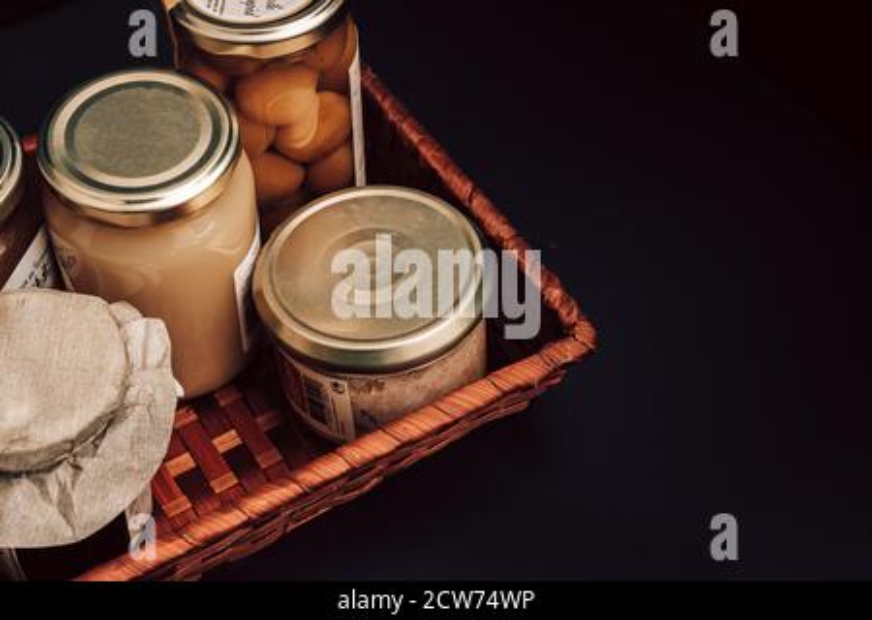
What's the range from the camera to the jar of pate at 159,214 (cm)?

64.9

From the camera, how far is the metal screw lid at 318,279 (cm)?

68.3

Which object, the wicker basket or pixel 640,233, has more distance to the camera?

pixel 640,233

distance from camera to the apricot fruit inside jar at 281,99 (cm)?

69.2

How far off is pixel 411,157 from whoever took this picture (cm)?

75.0

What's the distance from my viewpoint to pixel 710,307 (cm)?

74.9

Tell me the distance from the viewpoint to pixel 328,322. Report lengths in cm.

66.7

